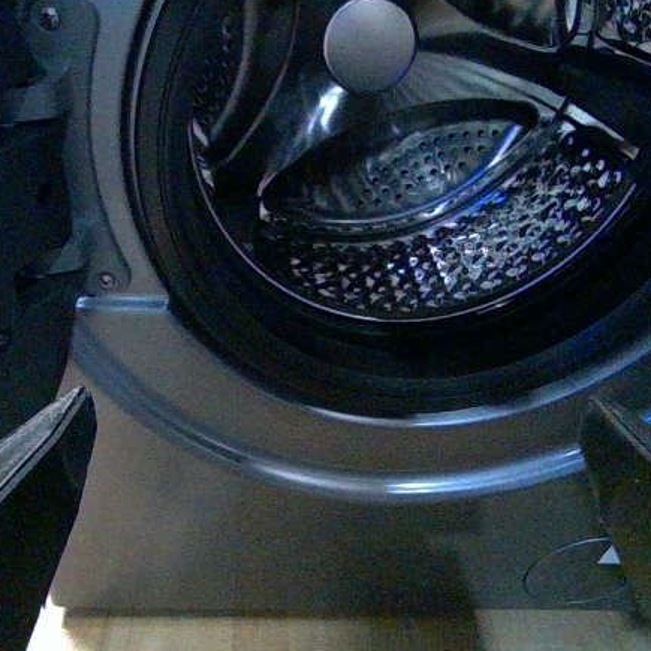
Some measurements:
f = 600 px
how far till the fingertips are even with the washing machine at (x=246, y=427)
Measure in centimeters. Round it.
26 centimeters
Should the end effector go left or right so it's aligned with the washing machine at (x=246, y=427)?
Left
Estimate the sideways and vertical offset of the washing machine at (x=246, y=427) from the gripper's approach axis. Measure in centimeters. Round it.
3 centimeters to the left / 24 centimeters down
